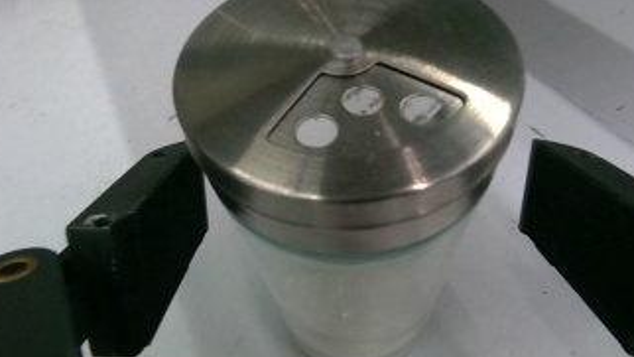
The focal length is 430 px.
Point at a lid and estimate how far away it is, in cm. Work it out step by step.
Location: (349, 75)
Edge pixels: (178, 108), (516, 108)
Apparent size = 516 - 178 = 338 px
Physical size ≈ 4.1 cm
Distance = focal length × physical size / apparent size = 430 × 4.1 / 338 = 5.2 cm
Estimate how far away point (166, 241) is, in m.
0.075
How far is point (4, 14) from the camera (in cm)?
26.4
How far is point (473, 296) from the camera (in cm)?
13.6
